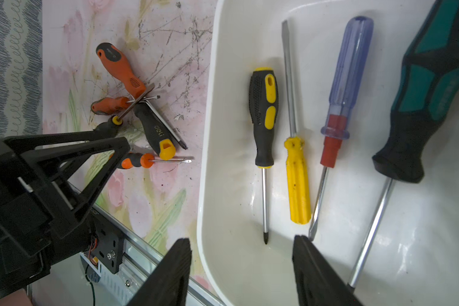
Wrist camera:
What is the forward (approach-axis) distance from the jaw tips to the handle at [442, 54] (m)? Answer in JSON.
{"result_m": 0.056}
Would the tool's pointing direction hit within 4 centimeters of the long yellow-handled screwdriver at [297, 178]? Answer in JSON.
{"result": false}
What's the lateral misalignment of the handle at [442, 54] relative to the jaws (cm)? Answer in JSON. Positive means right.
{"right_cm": 11.1}
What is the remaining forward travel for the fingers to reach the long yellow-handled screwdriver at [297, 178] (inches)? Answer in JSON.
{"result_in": 2.9}
